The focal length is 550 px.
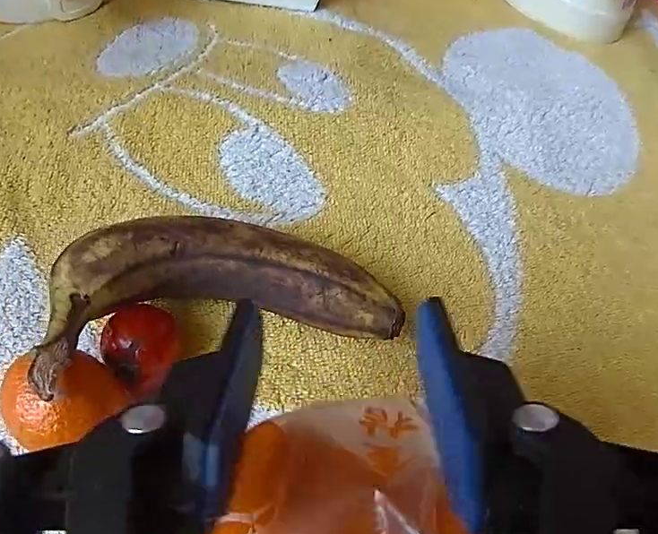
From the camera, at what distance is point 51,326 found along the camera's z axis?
146mm

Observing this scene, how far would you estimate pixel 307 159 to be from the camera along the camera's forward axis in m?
0.25

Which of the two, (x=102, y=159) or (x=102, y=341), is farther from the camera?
(x=102, y=159)

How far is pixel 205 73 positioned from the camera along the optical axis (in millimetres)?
268

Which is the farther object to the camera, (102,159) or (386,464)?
(102,159)

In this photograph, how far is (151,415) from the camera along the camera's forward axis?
8.6 centimetres

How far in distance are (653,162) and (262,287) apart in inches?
9.88

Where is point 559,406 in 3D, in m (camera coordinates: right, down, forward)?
(0.088, 0.057, 0.196)

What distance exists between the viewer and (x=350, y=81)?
0.917 ft

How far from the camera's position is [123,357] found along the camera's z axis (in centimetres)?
16.5

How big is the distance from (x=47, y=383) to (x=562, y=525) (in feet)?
0.40

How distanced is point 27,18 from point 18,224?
0.547ft

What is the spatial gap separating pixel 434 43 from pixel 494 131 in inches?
3.34

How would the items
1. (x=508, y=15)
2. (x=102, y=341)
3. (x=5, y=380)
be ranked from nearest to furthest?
(x=5, y=380) → (x=102, y=341) → (x=508, y=15)

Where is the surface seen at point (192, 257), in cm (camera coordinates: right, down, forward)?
(-4.6, -0.2, 18.4)

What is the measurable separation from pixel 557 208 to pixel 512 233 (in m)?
0.04

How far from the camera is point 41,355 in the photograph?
0.439ft

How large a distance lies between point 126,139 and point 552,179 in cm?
21.2

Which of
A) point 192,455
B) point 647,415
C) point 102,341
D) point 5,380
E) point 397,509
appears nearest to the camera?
point 192,455

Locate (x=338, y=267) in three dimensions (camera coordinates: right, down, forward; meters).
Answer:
(0.003, 0.000, 0.189)

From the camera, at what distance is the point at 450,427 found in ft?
0.29

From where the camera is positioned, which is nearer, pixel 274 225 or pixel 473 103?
pixel 274 225

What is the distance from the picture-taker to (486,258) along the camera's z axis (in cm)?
23.3
